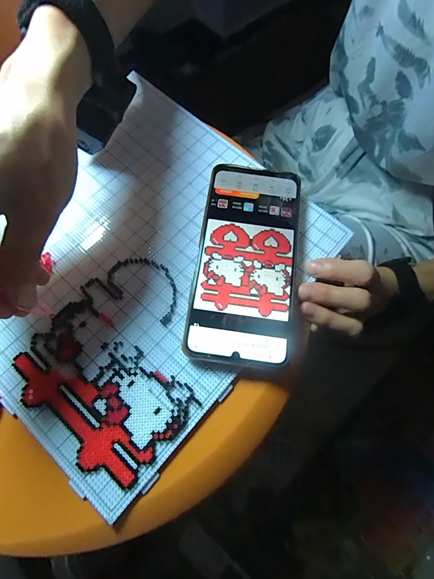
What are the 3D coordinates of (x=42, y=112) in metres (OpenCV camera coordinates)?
(-0.089, -0.090, 0.148)

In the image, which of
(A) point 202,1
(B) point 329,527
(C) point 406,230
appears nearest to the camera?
(C) point 406,230

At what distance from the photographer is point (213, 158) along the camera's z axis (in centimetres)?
27.3

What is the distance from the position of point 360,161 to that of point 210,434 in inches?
14.03

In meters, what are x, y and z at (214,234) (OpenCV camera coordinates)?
(-0.002, -0.045, 0.236)

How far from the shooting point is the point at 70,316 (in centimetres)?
22.4

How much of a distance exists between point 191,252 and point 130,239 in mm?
52

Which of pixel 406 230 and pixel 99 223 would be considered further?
pixel 406 230

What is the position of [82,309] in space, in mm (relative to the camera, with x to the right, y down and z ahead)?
(-105, 15, 226)

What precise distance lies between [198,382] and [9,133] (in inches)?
7.21

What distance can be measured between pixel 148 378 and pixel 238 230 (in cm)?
13.5

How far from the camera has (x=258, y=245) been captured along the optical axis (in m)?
0.23

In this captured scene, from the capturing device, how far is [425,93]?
0.770 feet

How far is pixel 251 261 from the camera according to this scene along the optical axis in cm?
23.0

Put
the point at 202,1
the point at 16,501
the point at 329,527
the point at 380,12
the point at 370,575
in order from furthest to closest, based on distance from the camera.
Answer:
the point at 202,1, the point at 329,527, the point at 370,575, the point at 380,12, the point at 16,501

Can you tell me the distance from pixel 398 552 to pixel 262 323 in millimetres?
577

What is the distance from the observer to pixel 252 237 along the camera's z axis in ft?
0.78

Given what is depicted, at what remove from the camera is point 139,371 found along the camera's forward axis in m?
0.21

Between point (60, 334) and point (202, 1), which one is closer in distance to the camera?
point (60, 334)

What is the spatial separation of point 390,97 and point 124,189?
10.10 inches

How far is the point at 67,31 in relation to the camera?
0.16 metres

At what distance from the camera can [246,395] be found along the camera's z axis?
0.21 m

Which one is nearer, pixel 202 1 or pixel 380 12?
pixel 380 12
